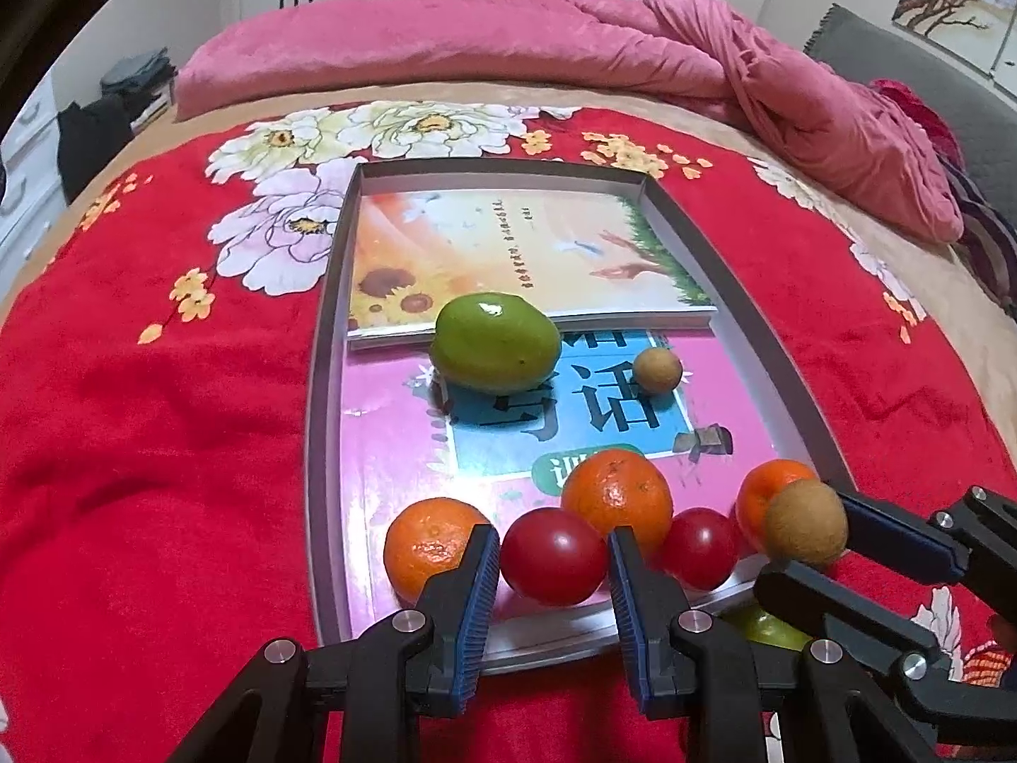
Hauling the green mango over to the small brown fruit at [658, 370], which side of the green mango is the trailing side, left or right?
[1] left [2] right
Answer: 1
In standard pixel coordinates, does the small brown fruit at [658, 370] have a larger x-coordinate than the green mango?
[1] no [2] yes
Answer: 2
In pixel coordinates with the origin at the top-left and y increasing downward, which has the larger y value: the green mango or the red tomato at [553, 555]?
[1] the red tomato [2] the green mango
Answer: 1
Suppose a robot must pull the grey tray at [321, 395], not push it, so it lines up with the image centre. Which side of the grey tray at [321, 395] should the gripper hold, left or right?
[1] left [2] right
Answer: 2
